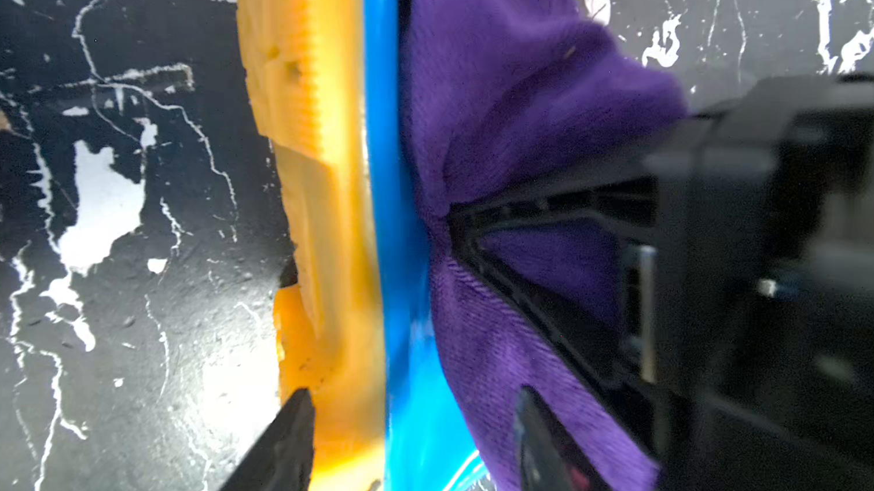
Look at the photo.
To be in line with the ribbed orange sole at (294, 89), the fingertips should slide 1.0 inches left.
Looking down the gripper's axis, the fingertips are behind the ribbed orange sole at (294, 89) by 0.8 inches.
